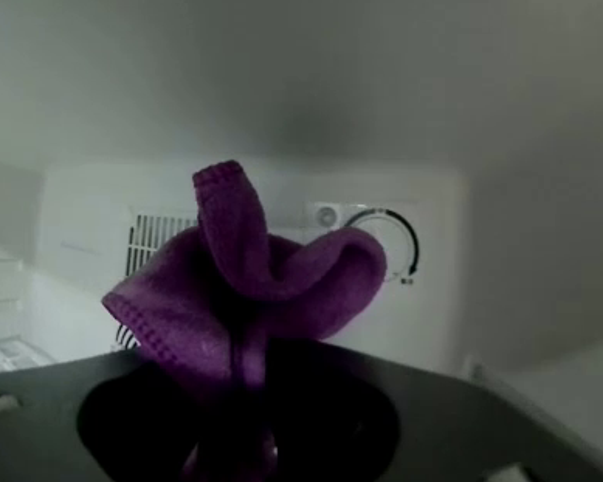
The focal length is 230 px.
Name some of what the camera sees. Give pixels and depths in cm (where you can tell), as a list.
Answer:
- back wall (248, 124)
- dial (397, 239): 11.1 cm

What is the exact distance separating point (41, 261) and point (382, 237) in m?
0.263

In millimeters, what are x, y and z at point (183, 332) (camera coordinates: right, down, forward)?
(-38, 32, 69)

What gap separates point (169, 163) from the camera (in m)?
0.117

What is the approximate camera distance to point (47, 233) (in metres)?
0.123

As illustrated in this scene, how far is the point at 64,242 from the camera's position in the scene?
0.123 m

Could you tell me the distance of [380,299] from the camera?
112 mm

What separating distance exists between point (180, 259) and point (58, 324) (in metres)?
0.172

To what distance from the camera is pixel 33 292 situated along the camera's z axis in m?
0.124

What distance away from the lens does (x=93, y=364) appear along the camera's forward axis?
5.3 centimetres

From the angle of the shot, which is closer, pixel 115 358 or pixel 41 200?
pixel 115 358

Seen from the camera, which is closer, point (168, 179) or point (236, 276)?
point (236, 276)

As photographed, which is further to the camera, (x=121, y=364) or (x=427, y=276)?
(x=427, y=276)

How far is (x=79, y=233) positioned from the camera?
121 mm

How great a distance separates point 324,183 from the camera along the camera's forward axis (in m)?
0.112

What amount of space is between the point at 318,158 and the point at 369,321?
3.23 inches

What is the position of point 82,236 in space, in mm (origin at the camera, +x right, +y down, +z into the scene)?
(-156, 0, 121)

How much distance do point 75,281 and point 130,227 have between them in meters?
0.077
